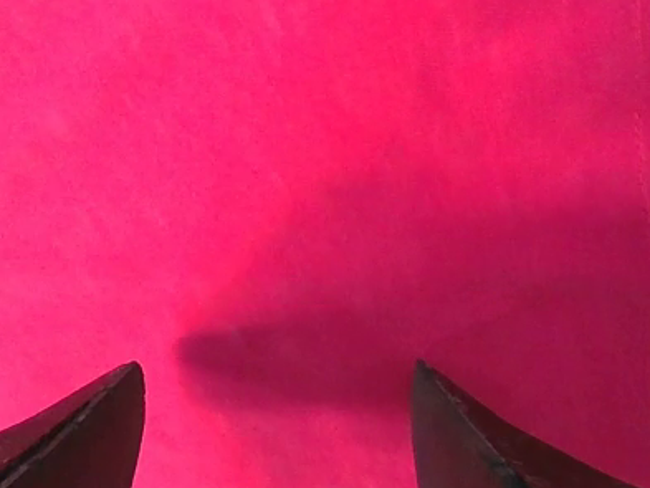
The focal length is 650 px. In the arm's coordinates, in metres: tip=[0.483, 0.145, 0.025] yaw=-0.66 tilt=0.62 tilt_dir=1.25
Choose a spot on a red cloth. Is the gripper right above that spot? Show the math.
Red cloth: at (275, 156)
Going straight down, the gripper lands at: (282, 370)
Gap right in the image ≈ -0.001 m
Gap up in the image ≈ 0.050 m
Image right, in the arm's axes = (cos(yaw), sin(yaw)) = (cos(-0.66), sin(-0.66)) = (0.790, -0.613)
Image up, in the arm's axes = (-sin(yaw), cos(yaw)) = (0.613, 0.790)
Move = gap right × image right + gap up × image up = -0.001 × (0.790, -0.613) + 0.050 × (0.613, 0.790) = (0.030, 0.040) m
New position = tip + move = (0.483, 0.145) + (0.030, 0.040) = (0.513, 0.185) m
Distance to move = √(0.030² + 0.040²) = 0.050 m
Lined up (within 0.02 m)? 0.050 ≥ 0.02, so no
